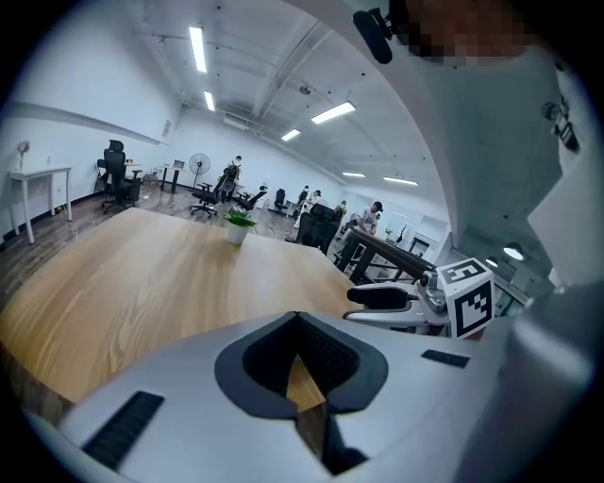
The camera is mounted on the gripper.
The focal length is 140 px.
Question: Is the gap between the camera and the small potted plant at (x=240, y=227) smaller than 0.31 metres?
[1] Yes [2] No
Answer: [2]

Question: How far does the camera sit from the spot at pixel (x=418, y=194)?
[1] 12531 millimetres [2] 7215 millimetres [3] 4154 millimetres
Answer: [3]

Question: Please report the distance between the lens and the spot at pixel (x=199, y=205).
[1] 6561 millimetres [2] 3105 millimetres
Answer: [2]

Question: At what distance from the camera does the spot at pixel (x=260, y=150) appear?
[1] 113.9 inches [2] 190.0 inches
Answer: [2]

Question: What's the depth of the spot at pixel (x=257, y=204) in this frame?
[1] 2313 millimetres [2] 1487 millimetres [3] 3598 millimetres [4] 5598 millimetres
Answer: [4]

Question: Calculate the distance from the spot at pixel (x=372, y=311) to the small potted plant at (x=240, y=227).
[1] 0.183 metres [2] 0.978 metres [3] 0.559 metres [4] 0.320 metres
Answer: [3]

